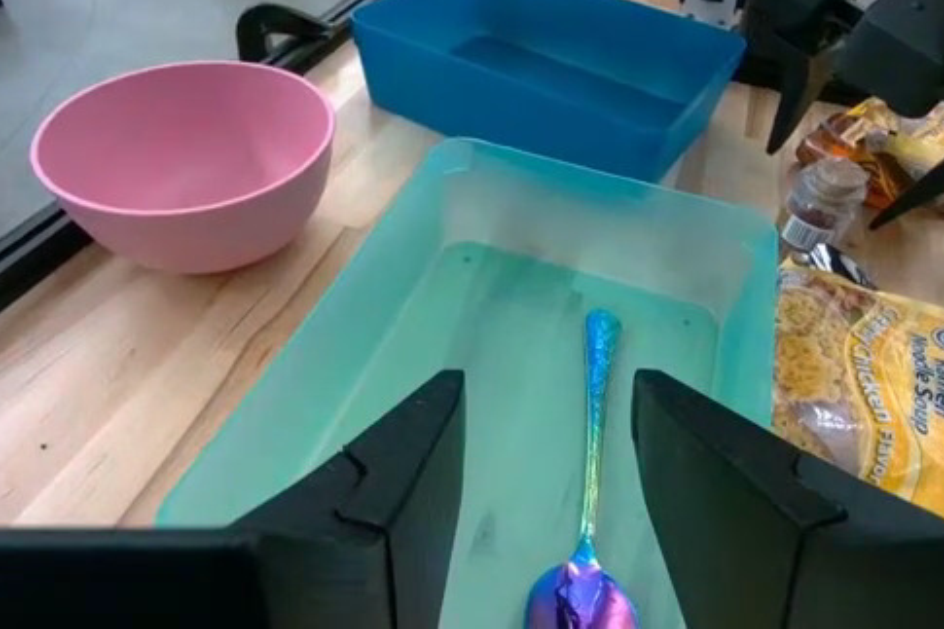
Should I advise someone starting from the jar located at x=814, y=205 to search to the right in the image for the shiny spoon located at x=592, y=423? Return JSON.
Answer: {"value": "no"}
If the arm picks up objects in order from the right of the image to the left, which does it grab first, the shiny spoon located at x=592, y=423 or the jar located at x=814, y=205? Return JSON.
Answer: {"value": "the jar"}
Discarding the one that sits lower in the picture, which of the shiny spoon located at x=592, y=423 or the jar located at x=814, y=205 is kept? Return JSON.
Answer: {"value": "the jar"}
